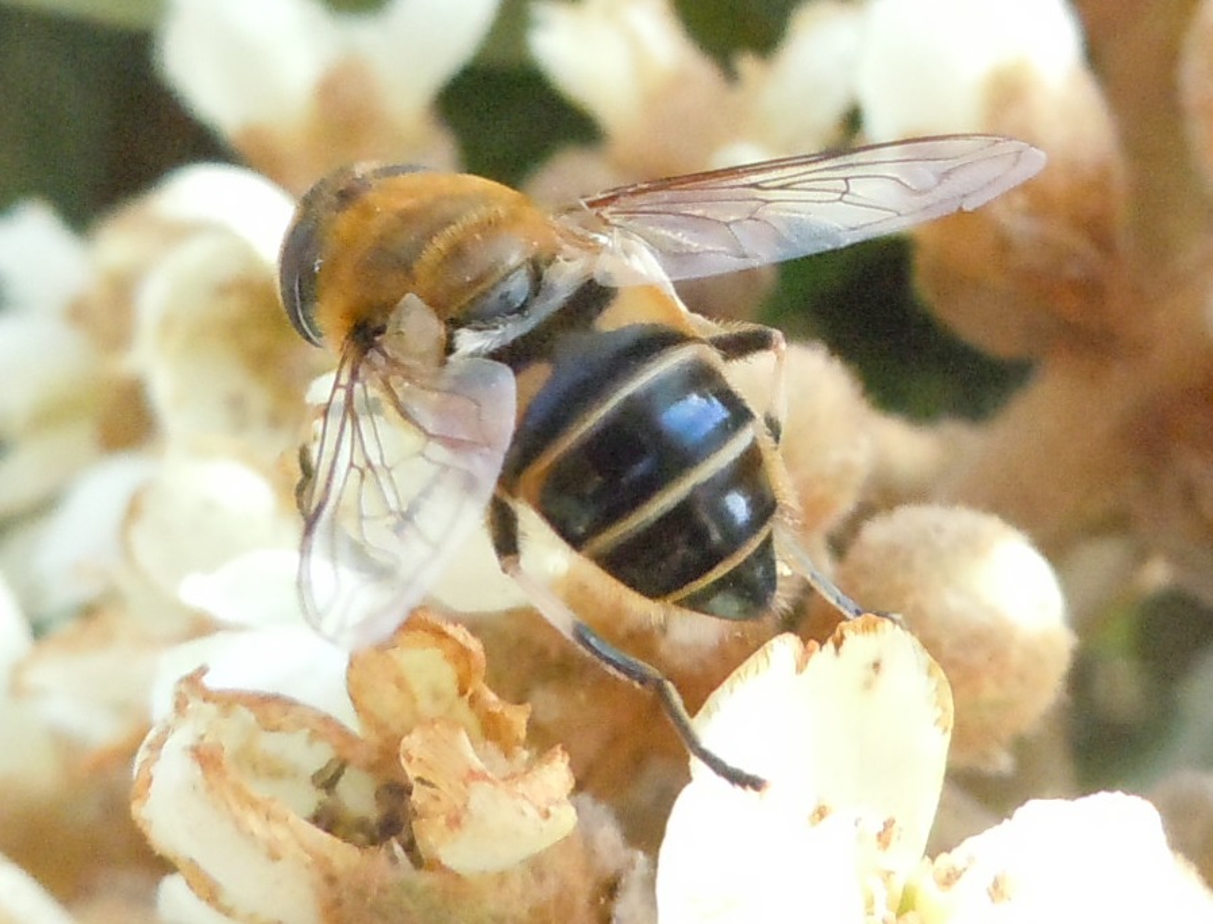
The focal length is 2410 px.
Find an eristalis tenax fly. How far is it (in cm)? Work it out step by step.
Position in the image: (573, 378)
Opposite edges: (303, 492), (1043, 162)
Apparent size = √((1043 − 303)² + (492 − 162)²) = 810 px
True size ≈ 1.6 cm
Depth = focal length × true size ÷ apparent size = 2410 × 1.6 ÷ 810 = 4.8 cm
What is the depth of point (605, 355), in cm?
4.7
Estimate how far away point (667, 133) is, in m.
0.065
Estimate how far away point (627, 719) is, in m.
0.049
